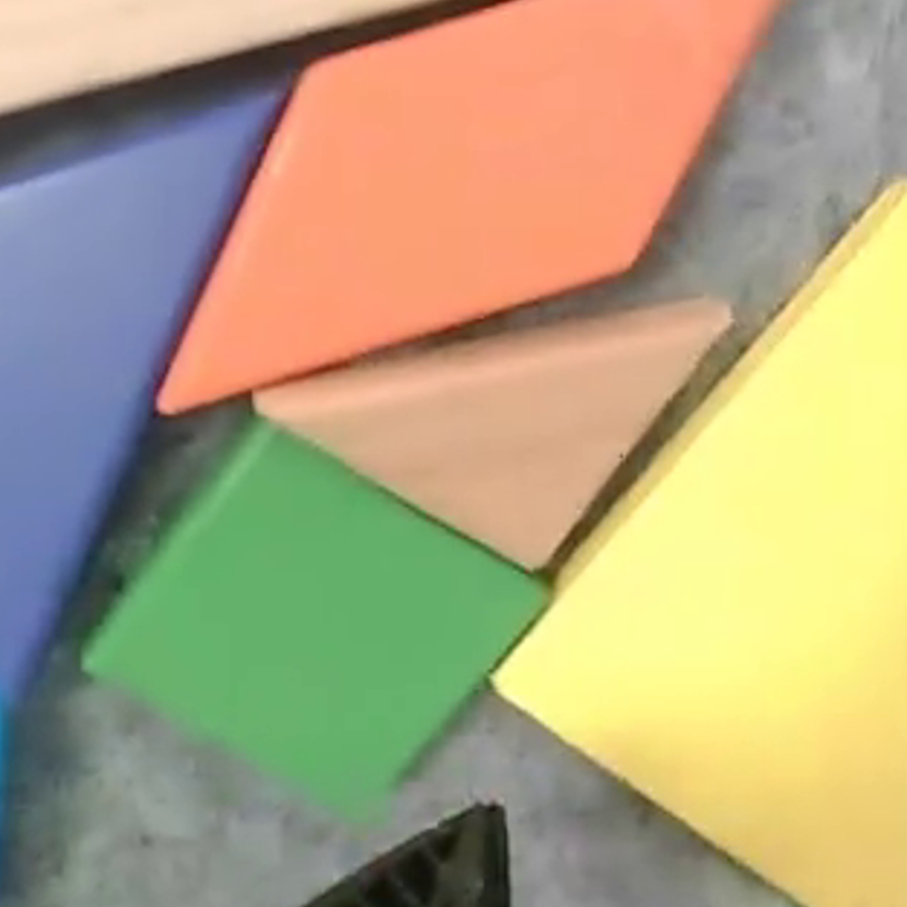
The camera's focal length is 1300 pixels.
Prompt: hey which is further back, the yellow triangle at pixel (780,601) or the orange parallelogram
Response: the yellow triangle

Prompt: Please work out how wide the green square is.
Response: 0.037 m

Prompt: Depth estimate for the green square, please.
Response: 0.142 m

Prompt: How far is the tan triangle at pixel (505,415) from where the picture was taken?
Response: 0.137 m

